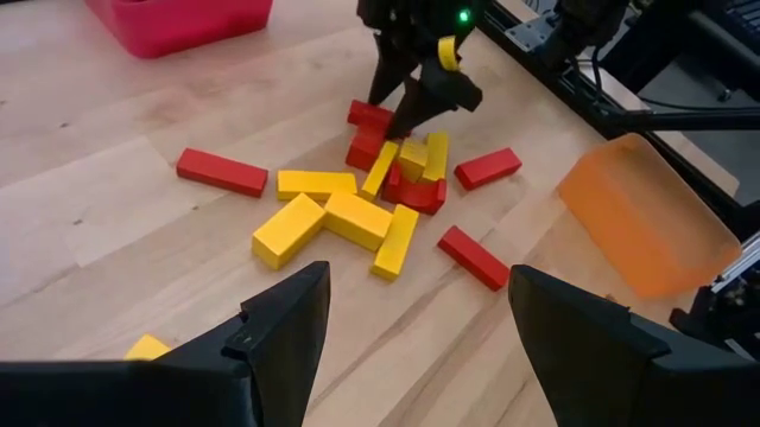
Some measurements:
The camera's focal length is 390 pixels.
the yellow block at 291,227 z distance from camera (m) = 0.324
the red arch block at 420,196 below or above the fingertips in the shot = above
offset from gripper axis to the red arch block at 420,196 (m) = right 0.028 / down 0.062
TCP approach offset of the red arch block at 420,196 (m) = 0.292
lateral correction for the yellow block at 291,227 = left
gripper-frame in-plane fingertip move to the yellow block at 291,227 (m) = left 0.088 / down 0.063
